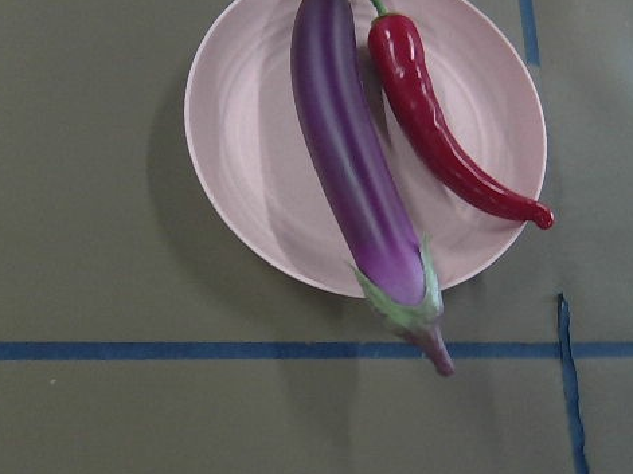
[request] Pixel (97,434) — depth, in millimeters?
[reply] 341
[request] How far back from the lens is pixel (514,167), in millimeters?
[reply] 404
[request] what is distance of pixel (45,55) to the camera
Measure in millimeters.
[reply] 394
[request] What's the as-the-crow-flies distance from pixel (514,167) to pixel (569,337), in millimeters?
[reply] 115
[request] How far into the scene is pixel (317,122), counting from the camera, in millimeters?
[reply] 357
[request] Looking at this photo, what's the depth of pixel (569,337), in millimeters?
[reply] 403
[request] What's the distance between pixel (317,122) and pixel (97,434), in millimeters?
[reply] 213
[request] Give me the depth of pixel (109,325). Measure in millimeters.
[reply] 358
